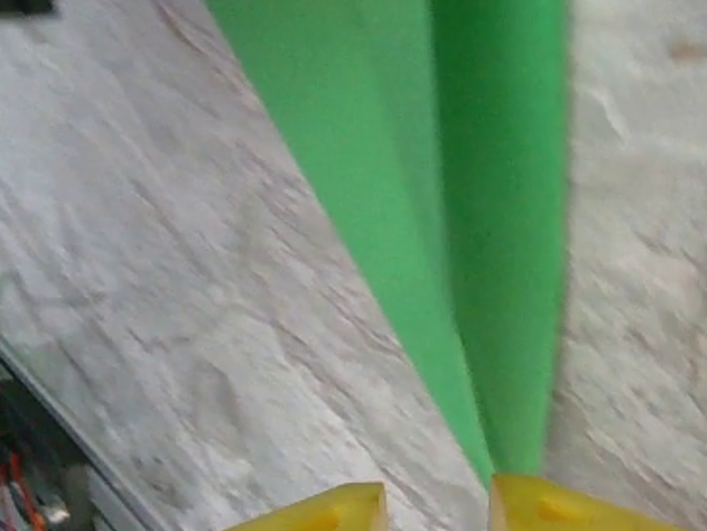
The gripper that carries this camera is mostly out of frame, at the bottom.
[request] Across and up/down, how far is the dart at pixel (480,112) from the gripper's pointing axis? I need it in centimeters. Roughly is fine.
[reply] 1 cm to the right / 4 cm up.
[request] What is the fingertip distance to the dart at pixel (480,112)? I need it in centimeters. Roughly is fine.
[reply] Approximately 6 cm.
